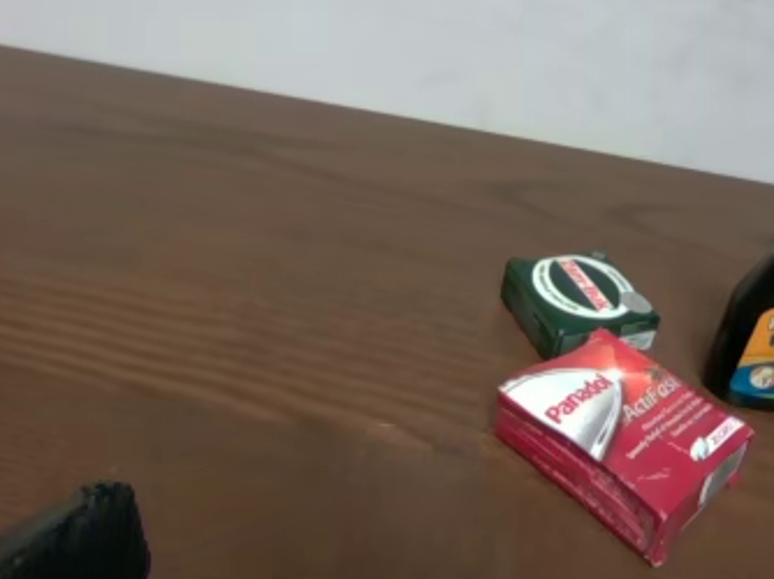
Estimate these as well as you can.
Operator: gripper pushed 12 cm where it points... still short of the dark green Zam-Buk ointment box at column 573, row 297? Reply YES or NO.
Robot: YES
Operator: What is the lateral distance, with direction, from the gripper tips to the dark green Zam-Buk ointment box? Give it in cm. Leave out the unit. Count left as positive.
Robot: -4.6
